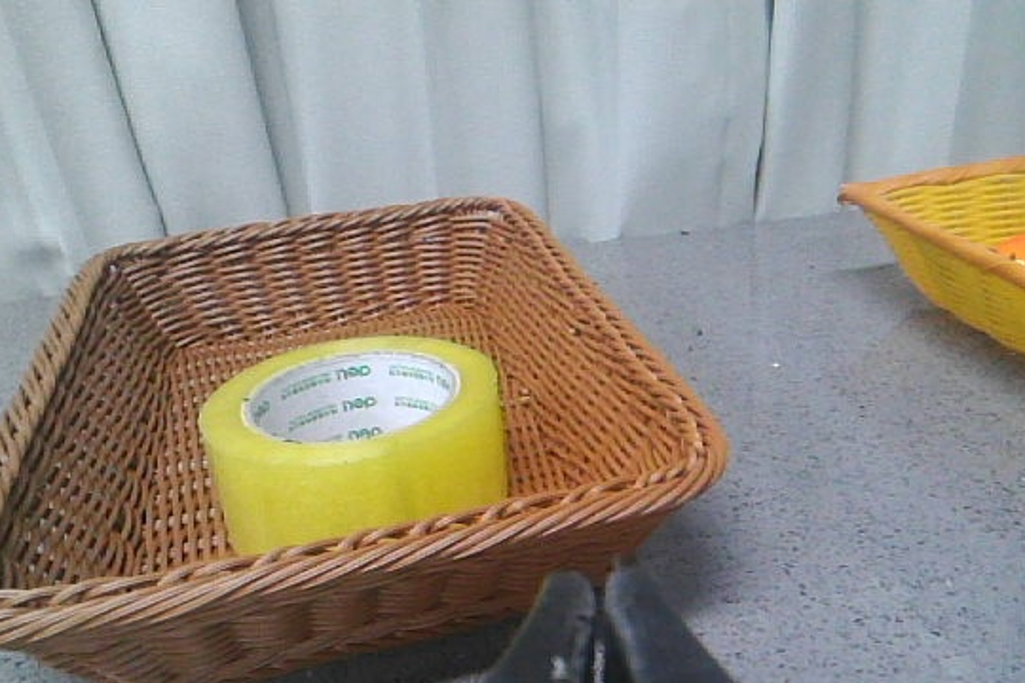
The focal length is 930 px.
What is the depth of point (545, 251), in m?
0.482
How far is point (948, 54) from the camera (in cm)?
71.0
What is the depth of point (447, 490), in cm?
32.5
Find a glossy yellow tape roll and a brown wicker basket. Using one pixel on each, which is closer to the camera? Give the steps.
Glossy yellow tape roll: pixel (355, 460), depth ≈ 31.0 cm
Brown wicker basket: pixel (120, 587), depth ≈ 25.1 cm
Depths: 25.1 < 31.0
Closer to the camera: brown wicker basket
